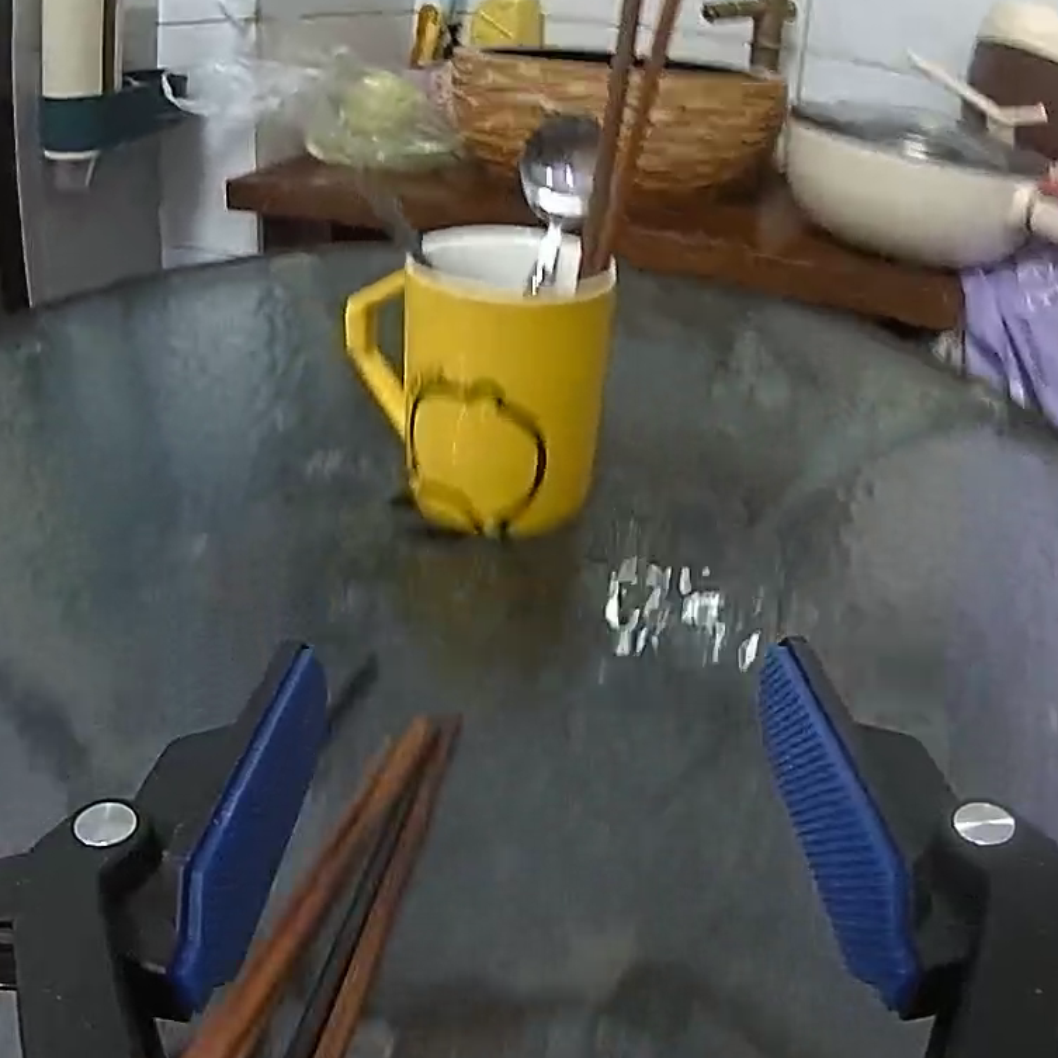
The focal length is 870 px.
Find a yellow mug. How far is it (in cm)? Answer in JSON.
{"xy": [496, 399], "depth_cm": 32.9}
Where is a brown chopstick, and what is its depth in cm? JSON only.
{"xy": [347, 1001], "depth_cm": 17.3}
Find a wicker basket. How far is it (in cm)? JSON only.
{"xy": [715, 120], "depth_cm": 82.1}
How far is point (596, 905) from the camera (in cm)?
20.9
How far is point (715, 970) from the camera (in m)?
0.191
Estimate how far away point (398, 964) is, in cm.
18.7
